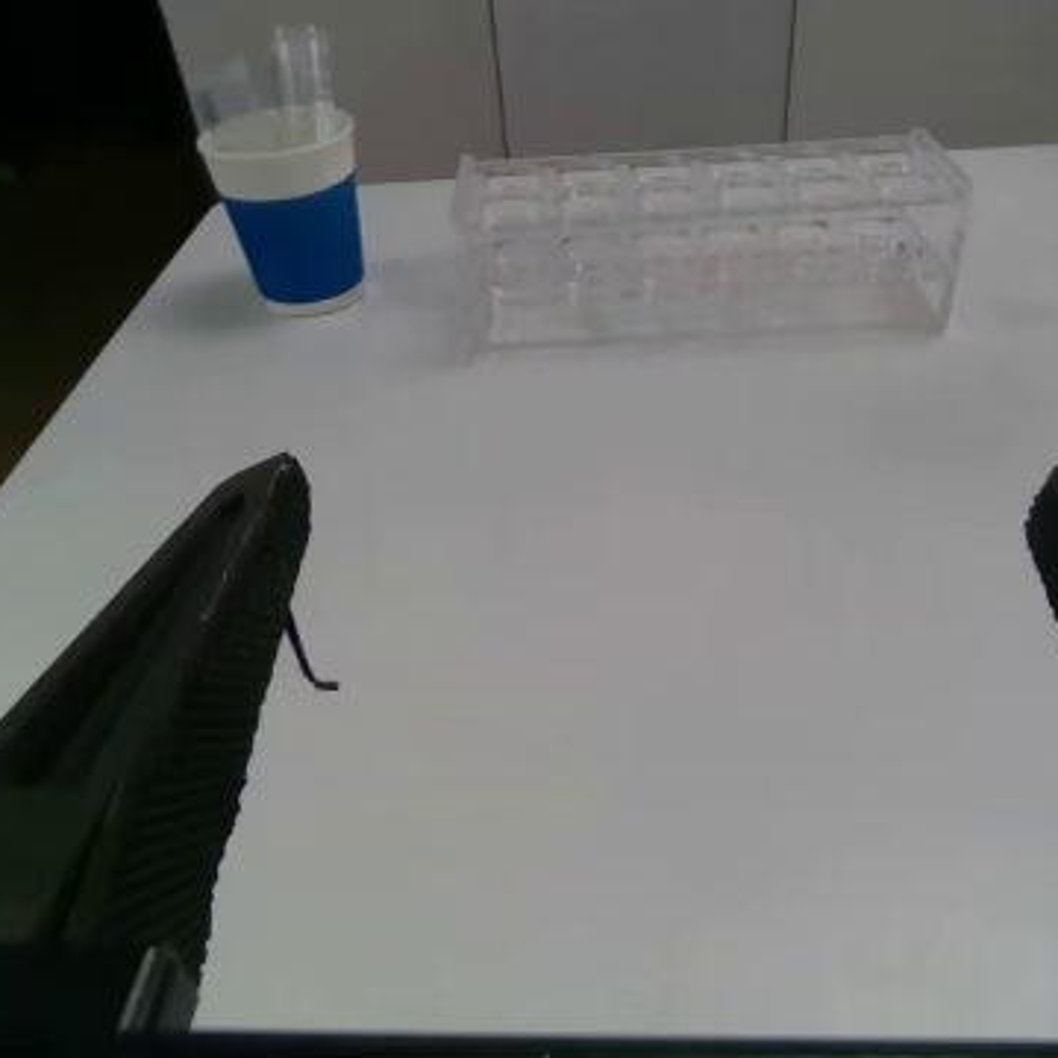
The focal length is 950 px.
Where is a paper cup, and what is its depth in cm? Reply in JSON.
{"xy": [280, 171], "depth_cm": 46.7}
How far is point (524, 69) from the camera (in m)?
1.289
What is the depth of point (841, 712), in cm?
29.9
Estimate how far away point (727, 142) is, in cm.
135.7
